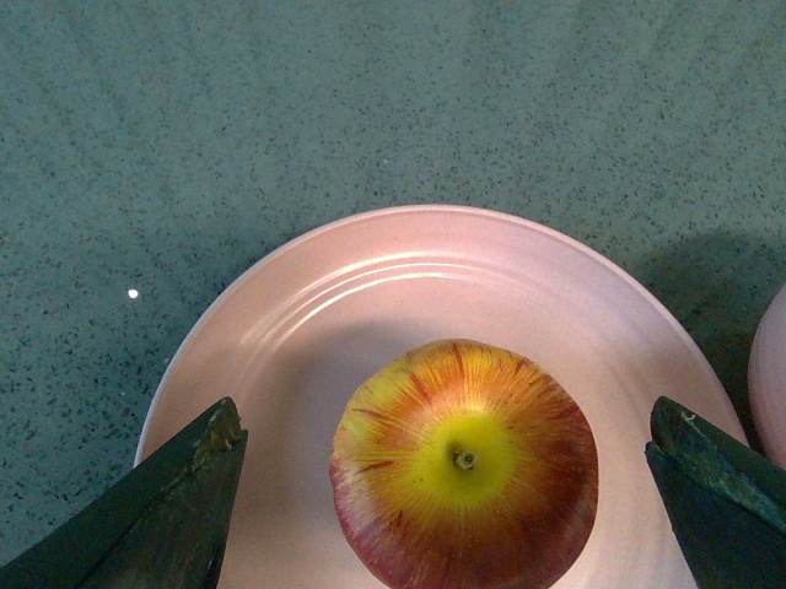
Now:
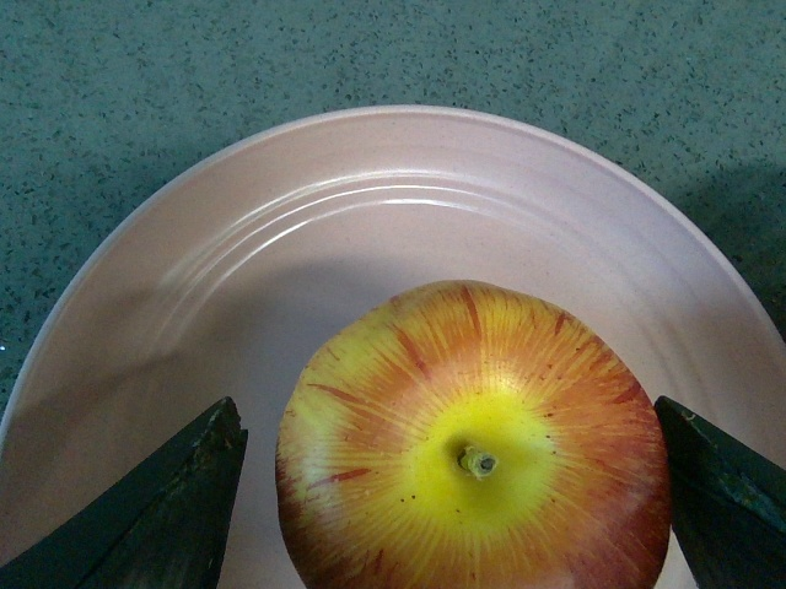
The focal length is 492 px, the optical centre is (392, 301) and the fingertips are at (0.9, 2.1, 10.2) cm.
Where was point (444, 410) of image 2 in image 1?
[441, 424]
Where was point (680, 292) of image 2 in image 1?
[640, 341]
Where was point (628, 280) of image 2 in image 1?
[598, 332]
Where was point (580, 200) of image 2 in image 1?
[556, 272]
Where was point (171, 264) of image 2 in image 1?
[247, 329]
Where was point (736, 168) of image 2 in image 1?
[694, 237]
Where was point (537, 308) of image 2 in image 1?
[503, 357]
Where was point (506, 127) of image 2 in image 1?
[496, 218]
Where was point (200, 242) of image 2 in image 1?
[267, 312]
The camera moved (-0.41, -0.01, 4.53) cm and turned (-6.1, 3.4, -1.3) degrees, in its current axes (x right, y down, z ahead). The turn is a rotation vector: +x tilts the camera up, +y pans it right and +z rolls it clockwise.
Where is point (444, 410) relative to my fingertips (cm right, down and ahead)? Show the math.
Match in image 1: (441, 424)
Lens distortion: small
Corrected for the turn = (441, 424) rotated by (6.1, -3.4, 1.3) degrees = (409, 370)
Disparity in y = 370 - 410 = -40 px
Pixels from centre = 370 - 301 = 69 px
Depth = (focal length * move down - pixels from centre * move ahead) / disparity = (492 * (-0.01) - 69 * 4.53) / (-40) = (-4.92 - 312.57) / (-40) = -317.49 / (-40) = 7.9 cm
Right of the camera = (x - centre x) * depth / focal length = (444 - 392) * 7.9 / 492 = 0.8 cm
Down from the camera = (y - centre y) * depth / focal length = (410 - 301) * 7.9 / 492 = 1.8 cm
Offset = (right, down, depth) - fingertips = (0.8, 1.8, 7.9) - (0.9, 2.1, 10.2) = (-0.1, -0.3, -2.3) cm
Between the fingers? maybe
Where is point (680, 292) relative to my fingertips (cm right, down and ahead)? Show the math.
Match in image 1: (640, 341)
Lens distortion: small
Corrected for the turn = (640, 341) rotated by (6.1, -3.4, 1.3) degrees = (603, 293)
Disparity in x = 603 - 680 = -77 px
Pixels from centre = 603 - 392 = 211 px
Depth = (focal length * move right - pixels from centre * move ahead) / disparity = (492 * (-0.41) - 211 * 4.53) / (-77) = (-201.72 - 955.83) / (-77) = -1157.55 / (-77) = 15.0 cm
Right of the camera = (x - centre x) * depth / focal length = (680 - 392) * 15.0 / 492 = 8.8 cm
Down from the camera = (y - centre y) * depth / focal length = (292 - 301) * 15.0 / 492 = -0.3 cm
Offset = (right, down, depth) - fingertips = (8.8, -0.3, 15.0) - (0.9, 2.1, 10.2) = (7.9, -2.4, 4.8) cm
Between the fingers? no
